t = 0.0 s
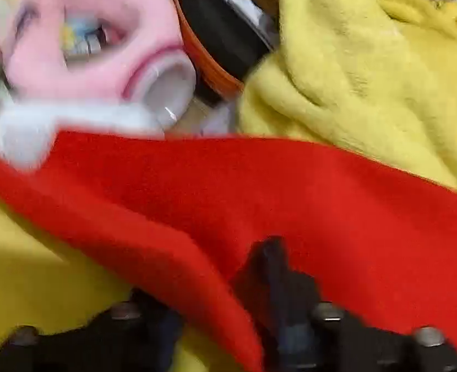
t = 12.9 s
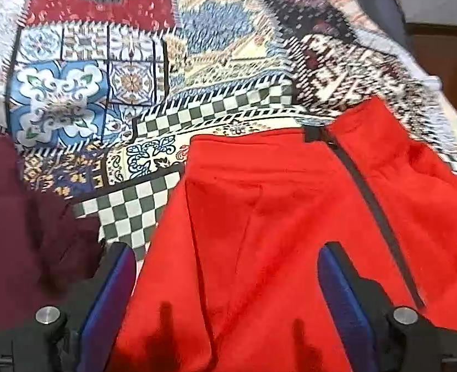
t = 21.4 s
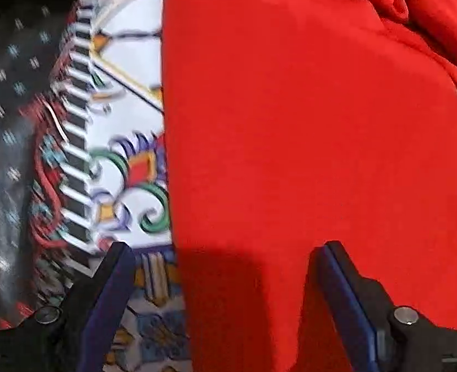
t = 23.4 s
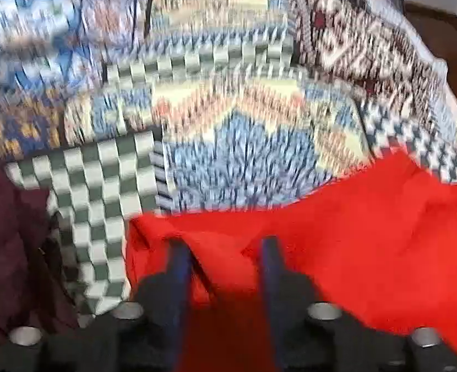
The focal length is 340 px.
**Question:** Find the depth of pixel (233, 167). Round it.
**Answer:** Maybe 22 centimetres.

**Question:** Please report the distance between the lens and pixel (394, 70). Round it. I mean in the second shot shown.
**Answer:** Roughly 47 centimetres.

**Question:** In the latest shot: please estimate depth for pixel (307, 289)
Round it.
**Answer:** It's about 9 centimetres away.

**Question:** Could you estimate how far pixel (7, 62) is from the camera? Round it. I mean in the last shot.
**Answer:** It's 28 centimetres away.

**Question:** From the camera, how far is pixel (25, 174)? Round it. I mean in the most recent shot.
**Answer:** The depth is 23 centimetres.

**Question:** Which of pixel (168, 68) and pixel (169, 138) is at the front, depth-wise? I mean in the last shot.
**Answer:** Pixel (169, 138), it seems.

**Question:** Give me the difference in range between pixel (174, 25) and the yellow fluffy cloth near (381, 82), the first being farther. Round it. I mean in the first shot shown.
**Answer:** It's 9 centimetres deeper.

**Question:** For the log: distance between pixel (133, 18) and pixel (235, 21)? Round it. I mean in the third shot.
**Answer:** Estimated: 5 centimetres.

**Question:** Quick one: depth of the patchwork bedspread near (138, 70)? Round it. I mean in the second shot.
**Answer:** It's roughly 43 centimetres from the lens.

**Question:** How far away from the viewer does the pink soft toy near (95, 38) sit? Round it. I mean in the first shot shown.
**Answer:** About 29 centimetres.

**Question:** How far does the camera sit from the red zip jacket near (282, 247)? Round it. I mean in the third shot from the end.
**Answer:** Roughly 24 centimetres.

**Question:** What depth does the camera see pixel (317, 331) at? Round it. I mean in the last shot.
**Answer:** Roughly 8 centimetres from the viewpoint.

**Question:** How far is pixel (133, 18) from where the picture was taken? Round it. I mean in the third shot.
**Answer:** Maybe 15 centimetres.

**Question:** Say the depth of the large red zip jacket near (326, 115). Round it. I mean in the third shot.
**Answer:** I'd say 14 centimetres.

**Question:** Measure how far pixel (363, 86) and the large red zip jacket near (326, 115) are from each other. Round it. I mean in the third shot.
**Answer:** 3 centimetres or so.

